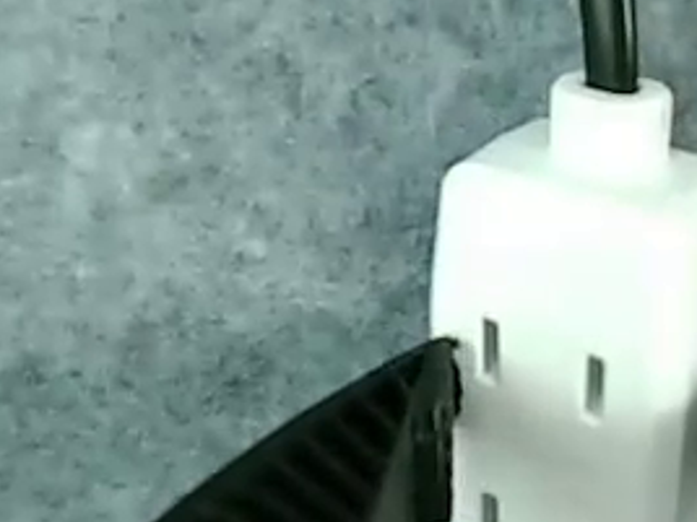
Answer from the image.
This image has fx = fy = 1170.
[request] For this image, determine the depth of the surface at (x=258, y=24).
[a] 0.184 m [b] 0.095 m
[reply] b
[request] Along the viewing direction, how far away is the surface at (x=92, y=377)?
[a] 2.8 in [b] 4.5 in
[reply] b
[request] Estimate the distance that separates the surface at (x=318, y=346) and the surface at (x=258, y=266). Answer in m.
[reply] 0.010 m
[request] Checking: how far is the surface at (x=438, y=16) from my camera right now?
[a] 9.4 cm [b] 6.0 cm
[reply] a
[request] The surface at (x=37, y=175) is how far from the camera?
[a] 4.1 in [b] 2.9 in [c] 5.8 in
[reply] a
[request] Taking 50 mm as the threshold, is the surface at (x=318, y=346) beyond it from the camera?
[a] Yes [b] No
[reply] a
